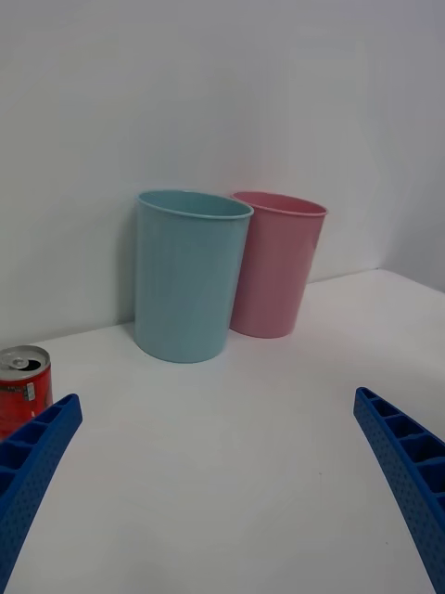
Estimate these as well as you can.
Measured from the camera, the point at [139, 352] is 55.4 centimetres away.
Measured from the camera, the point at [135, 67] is 47.4 centimetres away.
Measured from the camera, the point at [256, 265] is 58.4 centimetres away.
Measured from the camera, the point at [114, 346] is 55.9 centimetres away.
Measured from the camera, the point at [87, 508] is 31.2 centimetres away.
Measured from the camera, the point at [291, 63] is 61.2 centimetres away.
